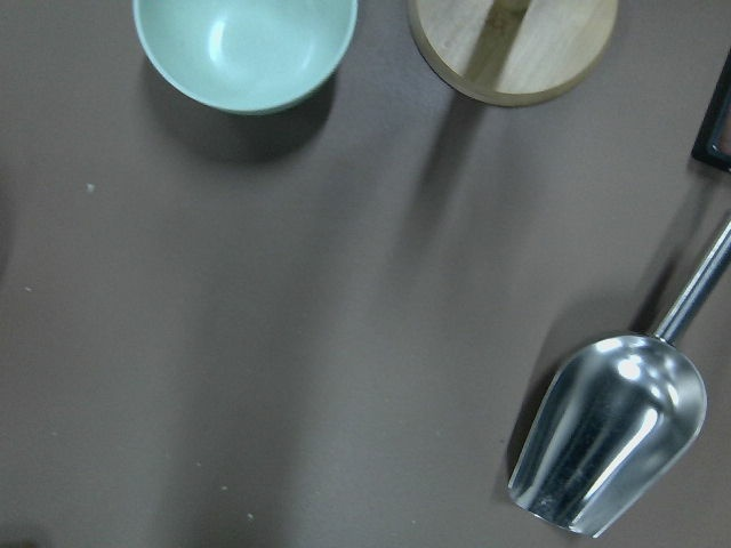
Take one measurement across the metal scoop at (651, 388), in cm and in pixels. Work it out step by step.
True span ≈ 8.6 cm
Edge pixels: (604, 339), (696, 434)
Span in the image = √((696 - 604)² + (434 - 339)²) = 132 px
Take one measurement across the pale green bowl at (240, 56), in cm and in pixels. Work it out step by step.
True span ≈ 11.6 cm
Edge pixels: (149, 57), (342, 57)
Span in the image = 342 - 149 = 193 px
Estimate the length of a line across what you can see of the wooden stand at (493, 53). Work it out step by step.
True span ≈ 12.6 cm
Edge pixels: (422, 53), (601, 53)
Span in the image = 601 - 422 = 179 px
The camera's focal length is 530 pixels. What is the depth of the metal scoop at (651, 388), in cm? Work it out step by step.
Depth = focal length × true span / span in the image = 530 × 8.6 / 132 = 34.5 cm
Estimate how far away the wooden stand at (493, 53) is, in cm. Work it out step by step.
Depth = focal length × true span / span in the image = 530 × 12.6 / 179 = 37.3 cm
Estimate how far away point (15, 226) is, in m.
0.36
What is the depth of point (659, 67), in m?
0.38
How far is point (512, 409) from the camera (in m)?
0.37
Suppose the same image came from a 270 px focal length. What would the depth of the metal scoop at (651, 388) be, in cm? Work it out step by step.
Depth = focal length × true span / span in the image = 270 × 8.6 / 132 = 17.6 cm
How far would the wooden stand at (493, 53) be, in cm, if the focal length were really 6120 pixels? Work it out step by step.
Depth = focal length × true span / span in the image = 6120 × 12.6 / 179 = 430.8 cm
